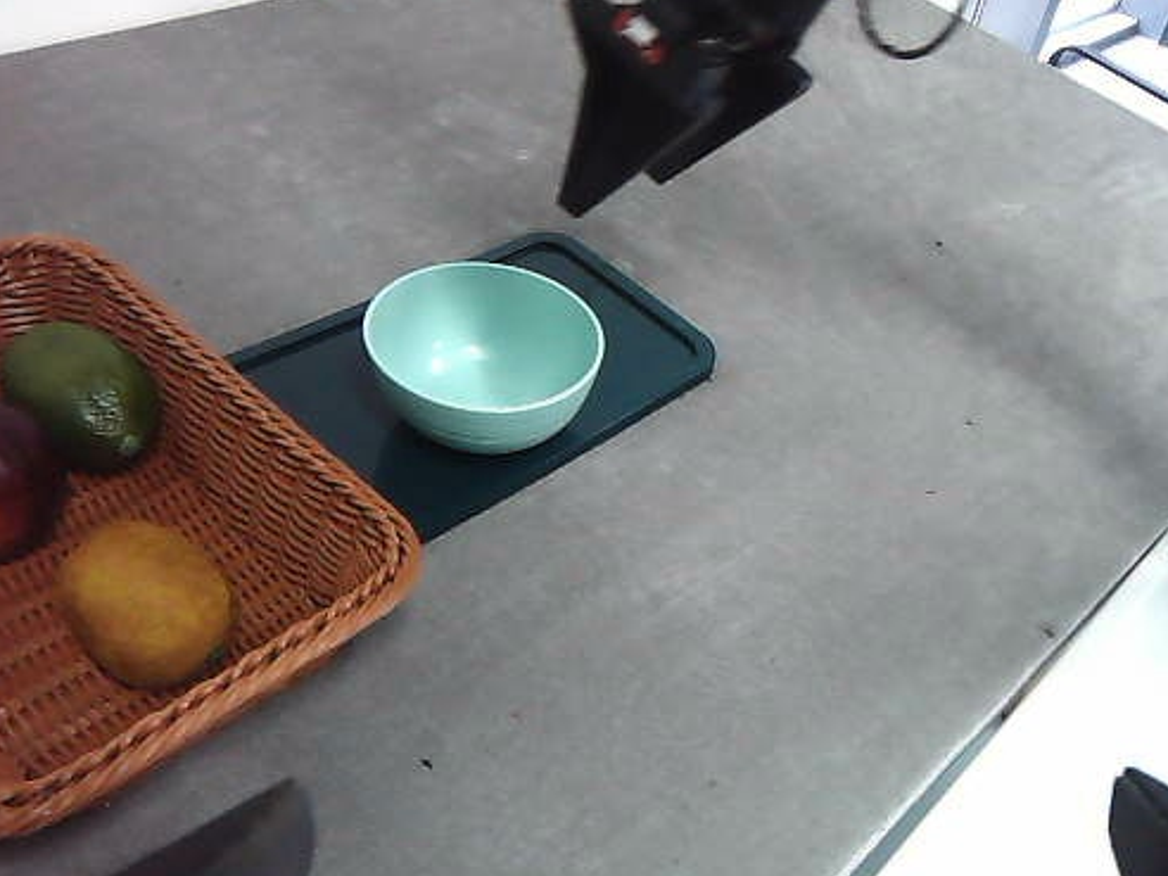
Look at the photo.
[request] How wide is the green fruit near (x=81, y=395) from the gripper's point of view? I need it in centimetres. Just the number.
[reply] 5.1
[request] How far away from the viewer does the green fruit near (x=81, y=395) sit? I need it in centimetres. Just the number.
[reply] 47.7
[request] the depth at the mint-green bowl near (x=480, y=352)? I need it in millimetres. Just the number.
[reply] 608
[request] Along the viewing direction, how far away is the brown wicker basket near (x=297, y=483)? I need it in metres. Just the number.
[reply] 0.474
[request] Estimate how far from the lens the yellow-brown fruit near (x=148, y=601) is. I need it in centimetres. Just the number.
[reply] 42.0
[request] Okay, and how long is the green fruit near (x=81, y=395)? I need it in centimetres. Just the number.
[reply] 7.4
